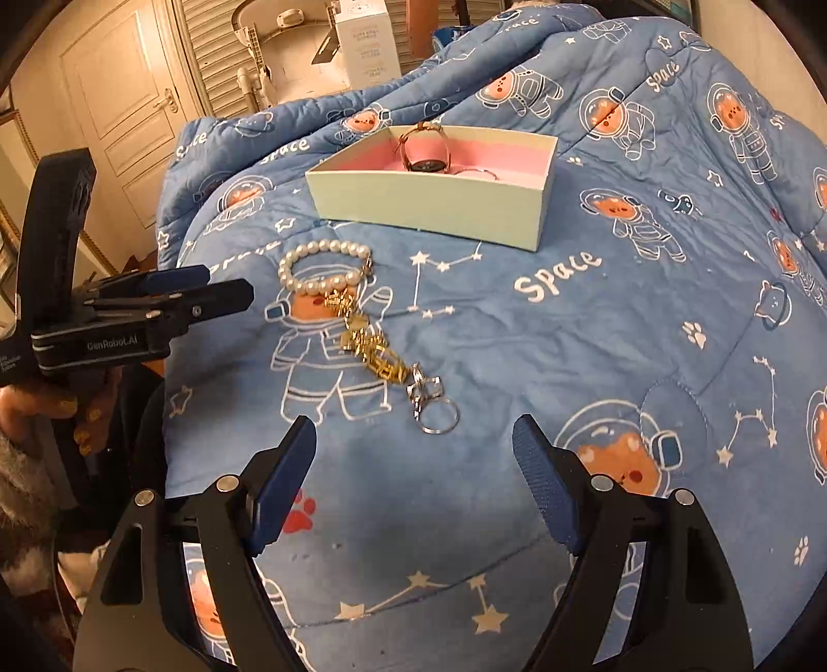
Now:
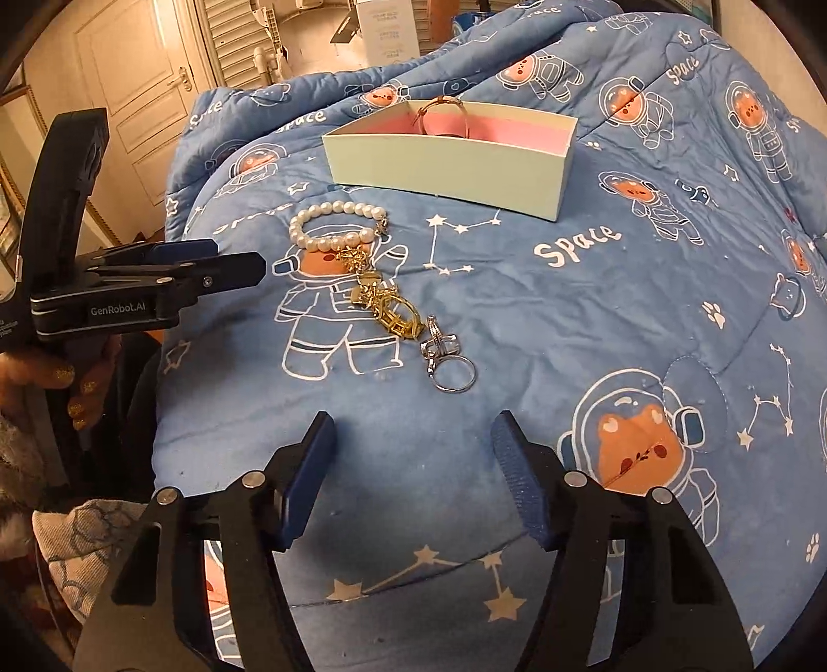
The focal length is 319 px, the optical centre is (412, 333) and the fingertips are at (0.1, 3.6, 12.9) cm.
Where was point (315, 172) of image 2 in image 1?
[300, 206]
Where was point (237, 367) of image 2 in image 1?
[237, 413]
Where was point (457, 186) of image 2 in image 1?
[438, 221]
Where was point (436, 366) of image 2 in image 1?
[422, 409]
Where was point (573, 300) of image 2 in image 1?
[552, 336]
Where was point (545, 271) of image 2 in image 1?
[525, 306]
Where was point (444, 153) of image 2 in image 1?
[424, 189]
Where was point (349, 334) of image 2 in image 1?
[340, 381]
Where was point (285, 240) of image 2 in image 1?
[274, 282]
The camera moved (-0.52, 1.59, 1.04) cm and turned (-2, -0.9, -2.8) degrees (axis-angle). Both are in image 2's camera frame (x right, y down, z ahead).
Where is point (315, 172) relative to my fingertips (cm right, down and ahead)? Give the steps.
Same point in image 1: (300, 206)
Lens distortion: too large to triangulate
Depth by eye ~ 27.7 cm
Right of the camera ~ -9.7 cm
Down from the camera ~ -16.0 cm
Offset = (right, down, depth) - fingertips = (-9.7, -16.0, 27.7) - (0.1, 3.6, 12.9) = (-9.8, -19.6, 14.8) cm
Would the fingertips close on that exact spot? no
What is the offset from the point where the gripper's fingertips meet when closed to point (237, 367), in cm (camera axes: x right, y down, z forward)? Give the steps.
Same point in image 1: (237, 413)
Lens distortion: too large to triangulate
Depth by eye ~ 13.6 cm
Right of the camera ~ -8.4 cm
Down from the camera ~ 1.6 cm
Offset = (right, down, depth) - fingertips = (-8.4, 1.6, 13.6) - (0.1, 3.6, 12.9) = (-8.5, -2.0, 0.7) cm
Would the fingertips close on that exact spot? no
